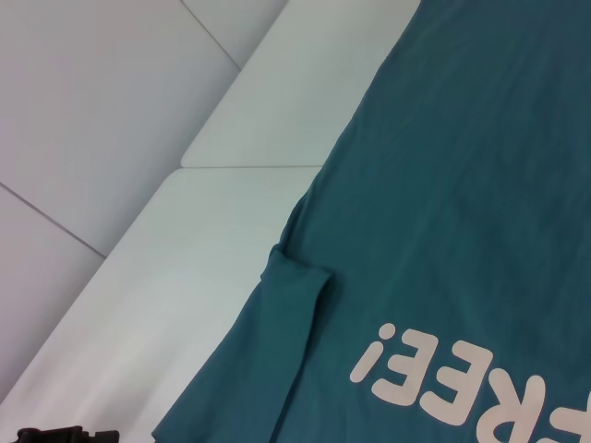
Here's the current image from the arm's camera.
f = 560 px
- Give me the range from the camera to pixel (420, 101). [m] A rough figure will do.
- about 0.57 meters
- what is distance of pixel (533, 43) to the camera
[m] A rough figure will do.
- about 0.51 meters
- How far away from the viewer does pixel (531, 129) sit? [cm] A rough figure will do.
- about 45 centimeters
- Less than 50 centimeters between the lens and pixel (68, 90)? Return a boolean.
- false
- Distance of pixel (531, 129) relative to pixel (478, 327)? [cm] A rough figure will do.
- about 18 centimeters
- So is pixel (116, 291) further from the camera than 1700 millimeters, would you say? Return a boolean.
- false
